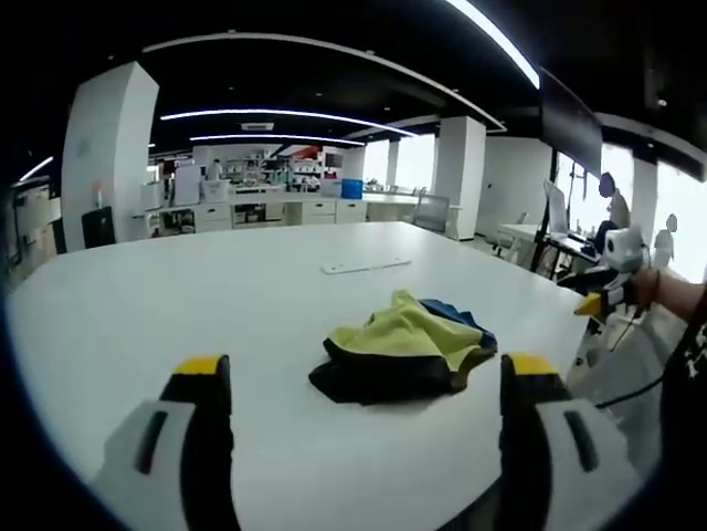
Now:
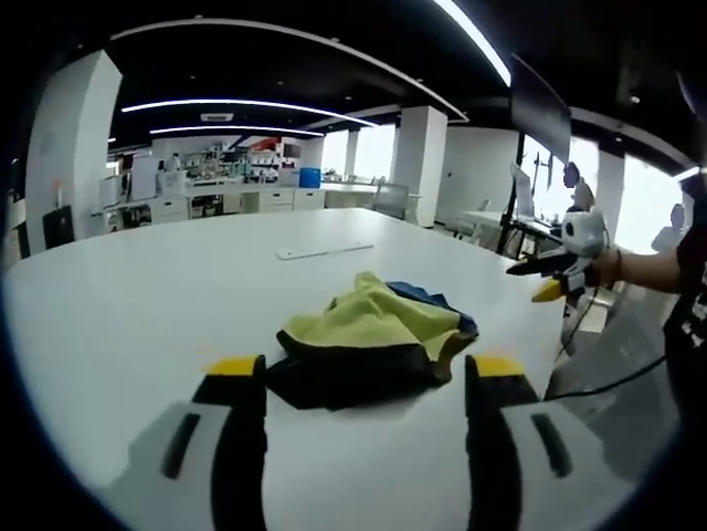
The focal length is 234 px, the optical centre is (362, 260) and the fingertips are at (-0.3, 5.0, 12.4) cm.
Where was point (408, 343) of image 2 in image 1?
[432, 355]
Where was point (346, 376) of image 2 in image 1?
[378, 379]
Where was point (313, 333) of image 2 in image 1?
[354, 342]
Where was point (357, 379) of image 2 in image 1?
[386, 382]
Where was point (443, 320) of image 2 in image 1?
[466, 336]
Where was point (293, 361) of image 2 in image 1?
[335, 364]
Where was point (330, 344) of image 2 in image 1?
[368, 352]
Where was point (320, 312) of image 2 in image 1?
[361, 325]
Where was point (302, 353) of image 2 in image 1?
[343, 358]
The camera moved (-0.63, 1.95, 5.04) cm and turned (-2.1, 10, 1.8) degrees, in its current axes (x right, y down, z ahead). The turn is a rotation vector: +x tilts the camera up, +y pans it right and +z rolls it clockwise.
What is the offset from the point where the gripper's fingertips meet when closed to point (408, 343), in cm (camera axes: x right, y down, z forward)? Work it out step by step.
In image 1: (432, 355)
Lens distortion: too large to triangulate
Depth ≈ 25.1 cm
Right of the camera ≈ 5.1 cm
Down from the camera ≈ 9.4 cm
From the fingertips = (right, down, depth) - fingertips = (5.1, 9.4, 25.1) - (-0.3, 5.0, 12.4) = (5.4, 4.4, 12.7) cm
Is that point where the fingertips would close? no
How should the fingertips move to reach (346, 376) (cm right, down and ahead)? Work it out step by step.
In image 1: (378, 379)
Lens distortion: small
Without the rotation = (378, 379) rotated by (2.1, -10, -1.8) degrees = (341, 369)
Disparity in y = 369 - 376 = -7 px, too small to triangulate
Depth ≈ 21.9 cm
Right of the camera ≈ -1.7 cm
Down from the camera ≈ 11.9 cm
From the fingertips = (right, down, depth) - fingertips = (-1.7, 11.9, 21.9) - (-0.3, 5.0, 12.4) = (-1.4, 6.9, 9.5) cm
Is that point where the fingertips would close? no
